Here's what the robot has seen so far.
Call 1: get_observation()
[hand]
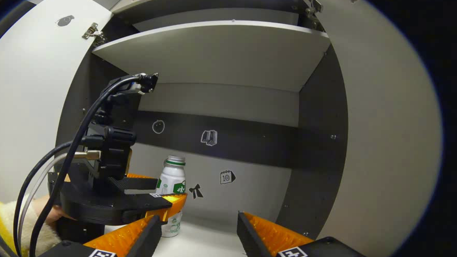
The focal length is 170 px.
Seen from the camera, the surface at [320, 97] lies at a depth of 0.261 m.
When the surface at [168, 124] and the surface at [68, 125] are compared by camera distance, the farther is the surface at [168, 124].
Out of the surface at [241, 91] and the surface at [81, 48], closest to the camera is the surface at [81, 48].
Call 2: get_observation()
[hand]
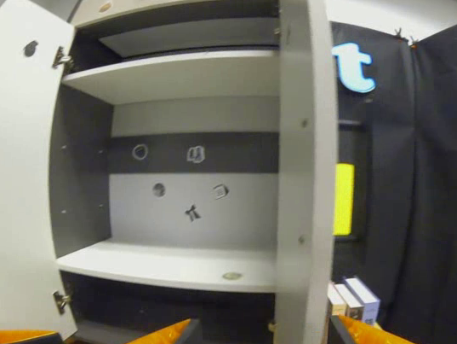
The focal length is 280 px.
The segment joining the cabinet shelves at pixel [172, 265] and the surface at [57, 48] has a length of 0.591 m.
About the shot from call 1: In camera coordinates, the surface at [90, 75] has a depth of 0.269 m.
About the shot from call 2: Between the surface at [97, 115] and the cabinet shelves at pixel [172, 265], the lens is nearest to the cabinet shelves at pixel [172, 265].
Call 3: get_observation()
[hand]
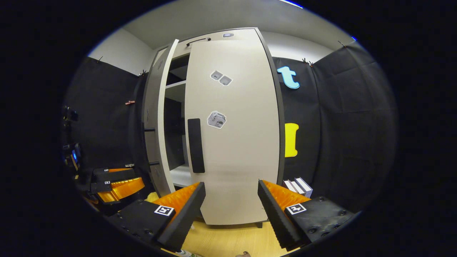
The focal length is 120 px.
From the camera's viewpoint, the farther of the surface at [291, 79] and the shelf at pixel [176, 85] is the surface at [291, 79].
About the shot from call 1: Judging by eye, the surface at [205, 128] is 0.423 m from the camera.
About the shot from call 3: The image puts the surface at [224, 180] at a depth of 0.314 m.
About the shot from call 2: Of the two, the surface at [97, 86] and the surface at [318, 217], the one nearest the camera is the surface at [318, 217].
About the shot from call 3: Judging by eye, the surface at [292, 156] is 0.820 m from the camera.
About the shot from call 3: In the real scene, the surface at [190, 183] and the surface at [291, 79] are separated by 1.151 m, point to point.
